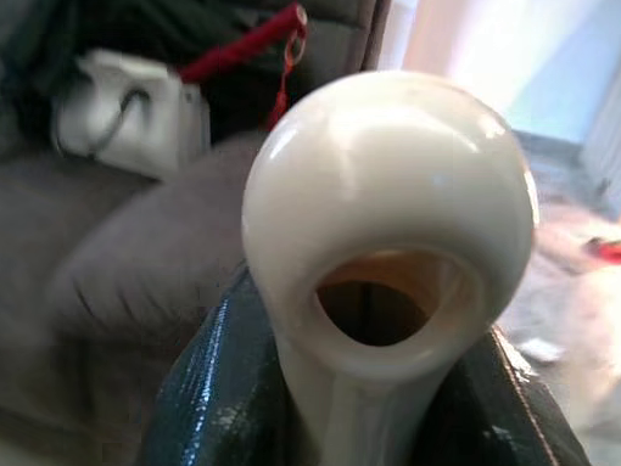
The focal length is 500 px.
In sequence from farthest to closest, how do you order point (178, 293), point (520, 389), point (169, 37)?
point (169, 37) > point (178, 293) > point (520, 389)

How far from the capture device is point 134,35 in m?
0.86

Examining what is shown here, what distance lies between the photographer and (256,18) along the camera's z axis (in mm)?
974

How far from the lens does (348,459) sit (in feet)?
0.22

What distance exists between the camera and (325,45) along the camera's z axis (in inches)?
37.85

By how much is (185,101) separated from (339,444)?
843 mm

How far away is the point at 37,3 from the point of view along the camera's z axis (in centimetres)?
84.5

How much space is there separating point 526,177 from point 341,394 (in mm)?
36

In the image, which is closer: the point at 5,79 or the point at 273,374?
the point at 273,374

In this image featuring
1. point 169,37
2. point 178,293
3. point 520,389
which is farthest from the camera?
point 169,37

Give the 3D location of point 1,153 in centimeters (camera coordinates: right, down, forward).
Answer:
(-53.7, -13.7, 85.3)

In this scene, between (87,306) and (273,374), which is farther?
(87,306)

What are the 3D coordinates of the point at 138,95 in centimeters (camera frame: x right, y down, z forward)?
(-29.3, -23.3, 84.1)

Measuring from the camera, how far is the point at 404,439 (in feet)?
0.21

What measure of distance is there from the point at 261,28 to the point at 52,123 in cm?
41.8

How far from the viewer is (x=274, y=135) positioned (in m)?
0.06

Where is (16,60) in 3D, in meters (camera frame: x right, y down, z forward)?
(-0.500, -0.294, 0.838)

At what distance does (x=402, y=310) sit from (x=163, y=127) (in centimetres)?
84.4

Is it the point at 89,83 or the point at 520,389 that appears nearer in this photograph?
the point at 520,389

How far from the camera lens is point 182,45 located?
83.8 cm

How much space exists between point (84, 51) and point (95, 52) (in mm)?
19

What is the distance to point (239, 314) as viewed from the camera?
0.07 meters

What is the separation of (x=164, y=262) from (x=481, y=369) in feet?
1.57
